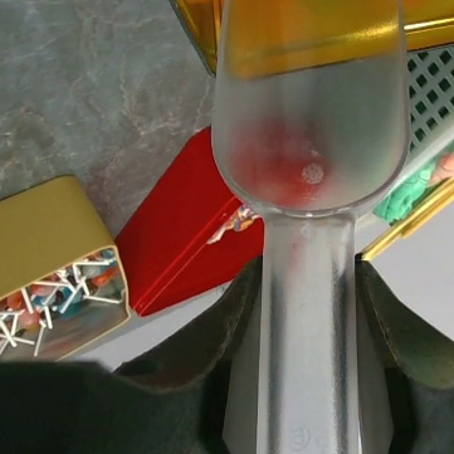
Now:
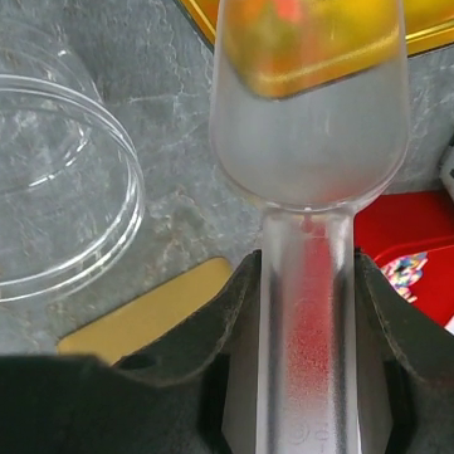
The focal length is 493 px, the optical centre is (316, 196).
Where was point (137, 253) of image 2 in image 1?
out of view
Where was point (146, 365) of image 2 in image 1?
on the gripper
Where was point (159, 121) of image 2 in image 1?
[4, 28]
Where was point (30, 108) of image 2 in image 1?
out of view
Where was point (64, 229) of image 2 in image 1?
out of view
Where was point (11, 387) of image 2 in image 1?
on the gripper
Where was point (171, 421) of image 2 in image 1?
on the gripper
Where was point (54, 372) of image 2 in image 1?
on the gripper
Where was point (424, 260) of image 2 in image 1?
hidden
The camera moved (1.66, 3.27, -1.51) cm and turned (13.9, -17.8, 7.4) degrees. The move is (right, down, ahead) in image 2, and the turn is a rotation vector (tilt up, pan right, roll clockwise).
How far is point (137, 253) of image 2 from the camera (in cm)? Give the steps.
Same point in image 1: out of view, so can't triangulate
Estimated depth: about 27.6 cm
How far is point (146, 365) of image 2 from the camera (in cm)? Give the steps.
Same point in image 1: it moves with the camera, so can't triangulate
Estimated depth: about 7.1 cm
